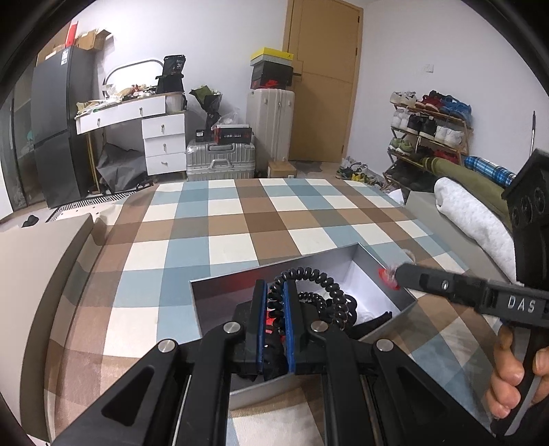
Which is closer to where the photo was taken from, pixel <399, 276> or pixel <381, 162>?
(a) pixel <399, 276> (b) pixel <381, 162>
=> (a)
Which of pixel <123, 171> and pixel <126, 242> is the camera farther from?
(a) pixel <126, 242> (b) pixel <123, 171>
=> (b)
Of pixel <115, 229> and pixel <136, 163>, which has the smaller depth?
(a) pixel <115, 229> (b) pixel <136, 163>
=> (a)
